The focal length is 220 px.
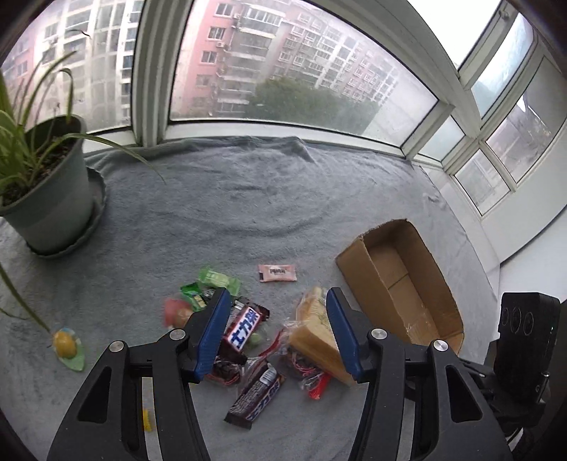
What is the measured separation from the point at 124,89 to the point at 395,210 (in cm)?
61.7

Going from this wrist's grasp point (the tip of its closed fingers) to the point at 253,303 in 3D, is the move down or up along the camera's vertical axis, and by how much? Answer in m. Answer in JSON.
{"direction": "down", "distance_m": 0.042}

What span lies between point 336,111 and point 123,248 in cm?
54.2

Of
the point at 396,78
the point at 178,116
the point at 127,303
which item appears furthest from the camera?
the point at 396,78

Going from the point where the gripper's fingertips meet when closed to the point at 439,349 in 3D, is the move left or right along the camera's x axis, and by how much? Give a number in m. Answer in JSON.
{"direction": "right", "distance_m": 0.063}

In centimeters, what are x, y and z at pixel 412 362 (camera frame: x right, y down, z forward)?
(5.0, 4.8, 6.0)

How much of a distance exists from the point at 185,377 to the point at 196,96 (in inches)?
16.00

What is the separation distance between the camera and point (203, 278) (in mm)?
227

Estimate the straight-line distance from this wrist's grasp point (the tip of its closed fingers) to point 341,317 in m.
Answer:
0.047

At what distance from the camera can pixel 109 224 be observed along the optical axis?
0.712 feet

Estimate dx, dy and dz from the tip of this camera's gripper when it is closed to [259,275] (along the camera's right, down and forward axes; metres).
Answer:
(-0.023, 0.013, 0.132)

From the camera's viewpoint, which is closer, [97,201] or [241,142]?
[97,201]

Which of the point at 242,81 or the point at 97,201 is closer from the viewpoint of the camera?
the point at 97,201

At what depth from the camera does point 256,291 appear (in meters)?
0.250

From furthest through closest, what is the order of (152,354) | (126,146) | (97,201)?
(126,146) > (97,201) > (152,354)

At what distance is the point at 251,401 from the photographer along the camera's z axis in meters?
0.157

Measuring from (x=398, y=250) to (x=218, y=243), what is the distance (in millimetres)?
330

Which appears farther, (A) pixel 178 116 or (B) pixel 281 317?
(A) pixel 178 116

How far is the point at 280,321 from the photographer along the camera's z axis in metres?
0.240

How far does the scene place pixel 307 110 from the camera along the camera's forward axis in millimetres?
447

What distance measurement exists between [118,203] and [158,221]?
0.072 meters

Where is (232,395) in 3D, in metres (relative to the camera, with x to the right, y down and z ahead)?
(-0.047, 0.162, 0.174)

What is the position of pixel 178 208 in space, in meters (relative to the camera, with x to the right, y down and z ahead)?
(-0.135, -0.037, 0.269)

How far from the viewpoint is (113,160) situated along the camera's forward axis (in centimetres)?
25.8

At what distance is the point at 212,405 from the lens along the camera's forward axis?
16.1 centimetres

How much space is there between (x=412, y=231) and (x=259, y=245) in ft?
0.927

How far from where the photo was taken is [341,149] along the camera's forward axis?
1.768ft
